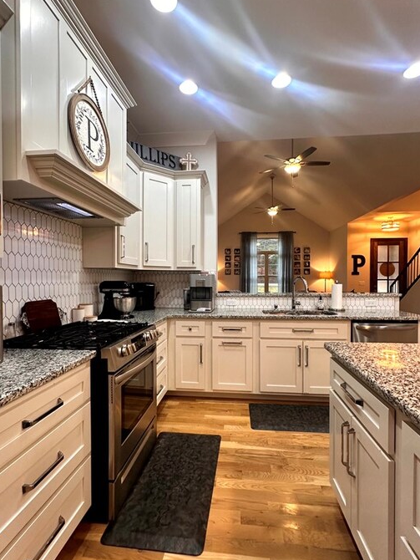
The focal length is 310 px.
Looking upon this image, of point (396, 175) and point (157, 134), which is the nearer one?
point (157, 134)

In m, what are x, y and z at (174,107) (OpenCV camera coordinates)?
(-0.36, -1.75, 3.19)

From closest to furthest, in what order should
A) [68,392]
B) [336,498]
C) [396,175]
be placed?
[68,392], [336,498], [396,175]

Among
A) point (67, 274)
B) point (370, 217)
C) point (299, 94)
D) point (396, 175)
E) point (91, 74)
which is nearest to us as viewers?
point (91, 74)

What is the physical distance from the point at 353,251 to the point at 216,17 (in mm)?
7937

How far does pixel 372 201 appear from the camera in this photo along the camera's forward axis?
6.61 metres

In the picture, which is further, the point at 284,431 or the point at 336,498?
the point at 284,431

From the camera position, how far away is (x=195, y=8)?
2.03m

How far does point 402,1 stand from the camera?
1.98 meters

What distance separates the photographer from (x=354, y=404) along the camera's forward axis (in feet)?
4.22

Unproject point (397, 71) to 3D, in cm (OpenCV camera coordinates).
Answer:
(157, -174, 263)

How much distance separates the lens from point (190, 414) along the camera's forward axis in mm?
2857

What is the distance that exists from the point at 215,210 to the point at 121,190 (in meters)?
1.65

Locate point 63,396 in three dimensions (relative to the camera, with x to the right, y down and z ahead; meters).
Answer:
(-0.61, 0.48, 1.28)

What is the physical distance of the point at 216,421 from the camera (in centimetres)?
270

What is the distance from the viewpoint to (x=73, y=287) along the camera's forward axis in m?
2.57

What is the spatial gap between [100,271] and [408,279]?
27.2ft

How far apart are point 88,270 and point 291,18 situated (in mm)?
2442

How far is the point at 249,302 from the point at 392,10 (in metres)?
2.73

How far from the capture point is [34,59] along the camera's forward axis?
1433 millimetres

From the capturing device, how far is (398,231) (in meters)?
8.89

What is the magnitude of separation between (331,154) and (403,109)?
2.18 m

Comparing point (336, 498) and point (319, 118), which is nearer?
point (336, 498)
